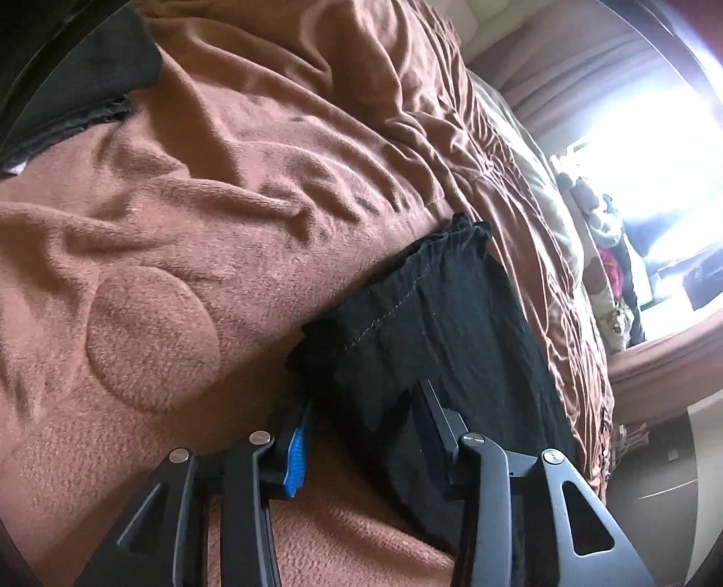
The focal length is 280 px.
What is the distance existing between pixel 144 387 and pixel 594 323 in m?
1.535

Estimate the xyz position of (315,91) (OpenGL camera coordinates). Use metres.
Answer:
(-0.041, 0.191, -0.181)

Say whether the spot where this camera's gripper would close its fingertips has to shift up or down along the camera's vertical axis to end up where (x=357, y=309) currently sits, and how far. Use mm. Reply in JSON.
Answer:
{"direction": "up", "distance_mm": 36}

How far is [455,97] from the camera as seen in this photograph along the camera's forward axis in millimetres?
398

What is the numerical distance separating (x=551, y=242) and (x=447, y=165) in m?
0.449

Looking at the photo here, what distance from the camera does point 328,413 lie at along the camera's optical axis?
0.109 metres

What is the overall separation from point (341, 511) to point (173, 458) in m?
0.071

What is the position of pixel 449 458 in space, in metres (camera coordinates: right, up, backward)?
(0.025, -0.042, -0.069)

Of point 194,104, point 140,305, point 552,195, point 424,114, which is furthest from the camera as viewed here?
point 552,195

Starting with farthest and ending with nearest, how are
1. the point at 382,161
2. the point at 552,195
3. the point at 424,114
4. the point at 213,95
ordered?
1. the point at 552,195
2. the point at 424,114
3. the point at 382,161
4. the point at 213,95

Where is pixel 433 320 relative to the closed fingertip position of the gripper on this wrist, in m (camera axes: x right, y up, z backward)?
(0.044, 0.029, -0.038)

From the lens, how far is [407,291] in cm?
15.9

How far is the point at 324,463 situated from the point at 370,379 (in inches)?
1.64

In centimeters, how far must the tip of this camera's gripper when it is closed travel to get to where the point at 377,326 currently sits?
2.9

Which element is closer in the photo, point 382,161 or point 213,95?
point 213,95

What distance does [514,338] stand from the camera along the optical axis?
234 mm

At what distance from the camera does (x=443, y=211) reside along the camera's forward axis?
0.258 metres

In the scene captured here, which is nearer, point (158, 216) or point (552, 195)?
point (158, 216)

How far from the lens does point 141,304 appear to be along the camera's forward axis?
0.245 feet

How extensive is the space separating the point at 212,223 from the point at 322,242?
5.8 centimetres

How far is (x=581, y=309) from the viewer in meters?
0.760

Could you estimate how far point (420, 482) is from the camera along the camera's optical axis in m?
0.117

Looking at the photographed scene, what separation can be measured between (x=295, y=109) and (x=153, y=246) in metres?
0.161

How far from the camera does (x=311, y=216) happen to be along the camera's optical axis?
0.447 feet

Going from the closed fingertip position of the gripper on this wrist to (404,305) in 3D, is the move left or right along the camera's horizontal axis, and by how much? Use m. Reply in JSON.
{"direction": "right", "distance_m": 0.023}

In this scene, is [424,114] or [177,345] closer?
[177,345]

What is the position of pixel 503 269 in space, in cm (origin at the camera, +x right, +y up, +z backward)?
(14.5, 4.4, -25.8)
